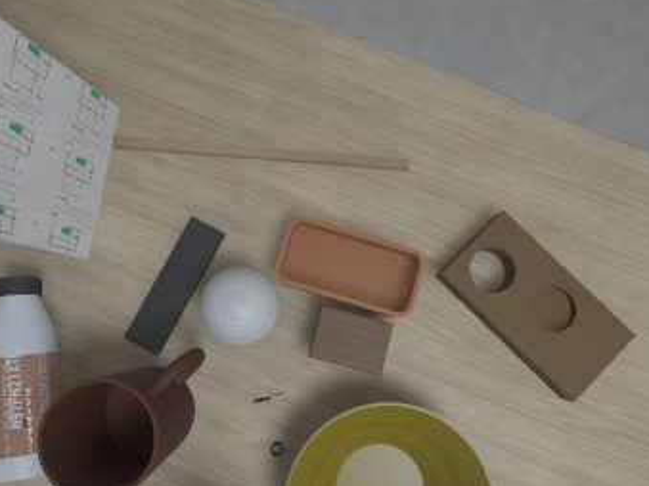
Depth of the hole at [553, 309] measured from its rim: 0.7 cm
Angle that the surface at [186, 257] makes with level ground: 0 degrees
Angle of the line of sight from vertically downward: 11 degrees
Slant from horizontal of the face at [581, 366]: 0 degrees
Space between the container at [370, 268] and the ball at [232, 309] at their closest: 0.6 cm
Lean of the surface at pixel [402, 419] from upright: 41 degrees
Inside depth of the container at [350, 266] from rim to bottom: 1.7 cm
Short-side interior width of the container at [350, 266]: 4.6 cm
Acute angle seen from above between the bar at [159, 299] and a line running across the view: 63 degrees
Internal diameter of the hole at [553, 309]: 3.5 cm
